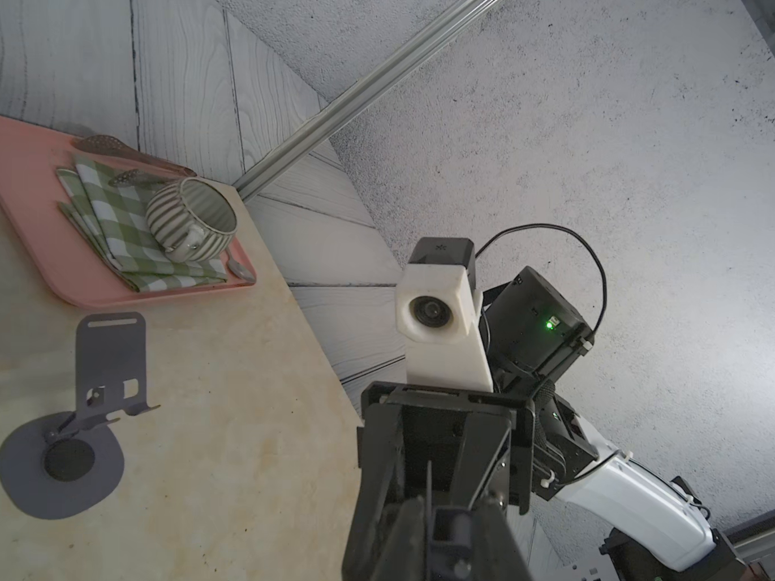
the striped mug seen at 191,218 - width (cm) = 10.4
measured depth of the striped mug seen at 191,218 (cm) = 48.3
